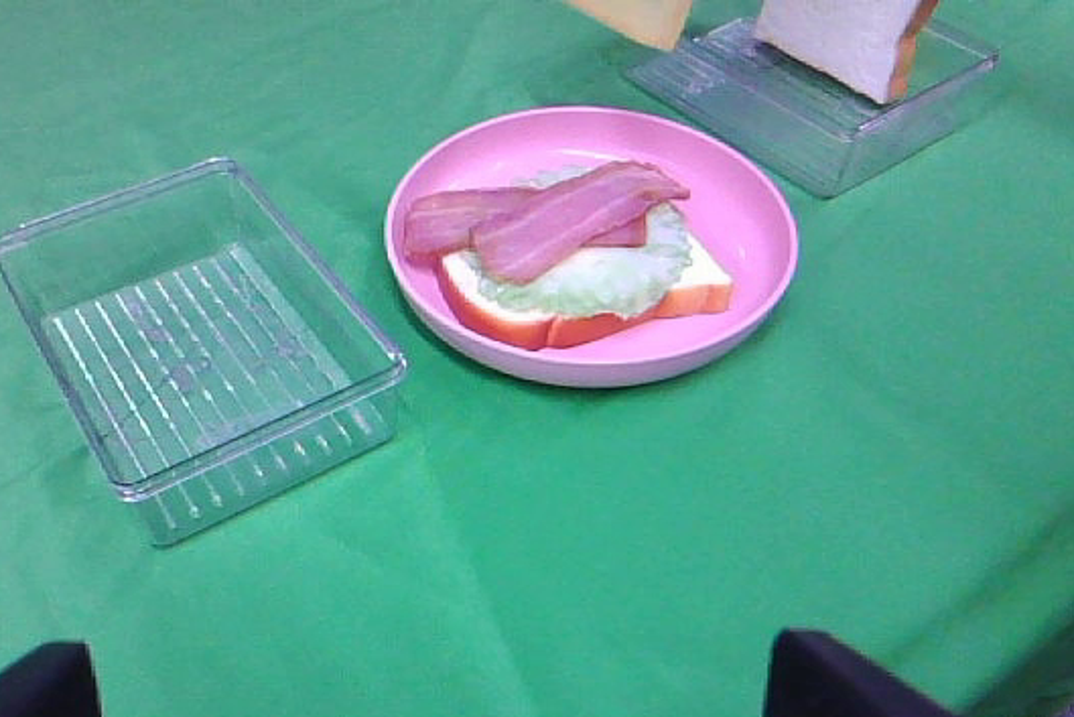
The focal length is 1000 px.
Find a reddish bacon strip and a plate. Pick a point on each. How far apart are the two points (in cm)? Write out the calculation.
Reddish bacon strip: at (520, 242), depth: about 51.1 cm
Plate: at (737, 212), depth: about 54.6 cm
Offset in the image plane: about 12.3 cm
Depth offset = 54.6 - 51.1 = 3.5 cm
Distance = sqrt(offset in the image plane^2 + depth offset^2) = sqrt(12.3^2 + 3.5^2) = 12.8 cm
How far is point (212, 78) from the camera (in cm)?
68.5
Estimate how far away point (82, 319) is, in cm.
52.8
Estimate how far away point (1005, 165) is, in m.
0.594
